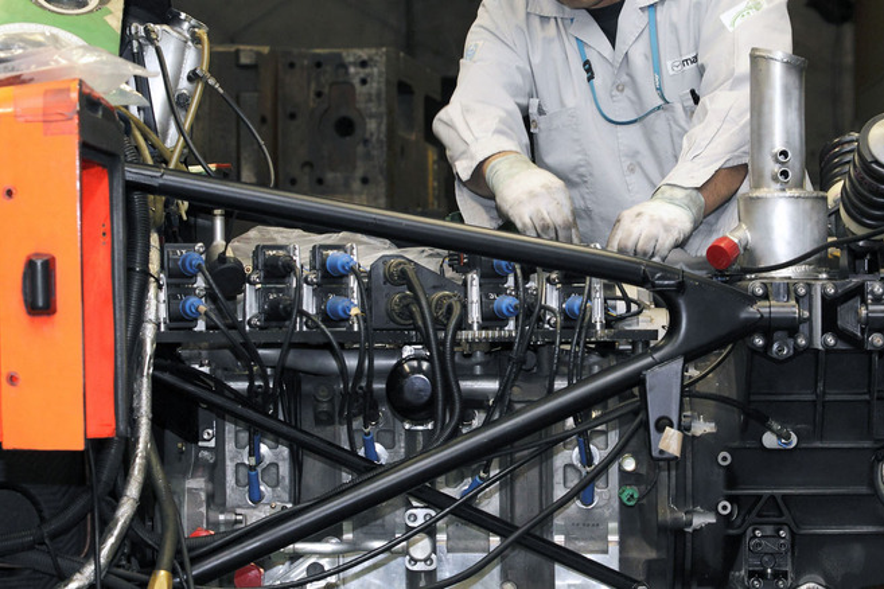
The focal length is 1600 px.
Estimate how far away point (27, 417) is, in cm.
188.1
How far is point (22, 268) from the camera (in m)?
1.86
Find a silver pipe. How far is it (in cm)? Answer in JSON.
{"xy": [778, 121], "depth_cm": 233.5}
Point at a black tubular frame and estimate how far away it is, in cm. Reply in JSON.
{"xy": [674, 288], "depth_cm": 211.4}
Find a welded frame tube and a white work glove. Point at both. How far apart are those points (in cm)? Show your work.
Welded frame tube: at (505, 429), depth ≈ 208.4 cm
White work glove: at (532, 199), depth ≈ 271.3 cm
Gap across the image ≈ 33.9 cm
Depth gap = 271.3 - 208.4 = 62.9 cm
Total distance = √(gap across the image² + depth gap²) = √(33.9² + 62.9²) = 71.5 cm
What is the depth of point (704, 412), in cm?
236.5
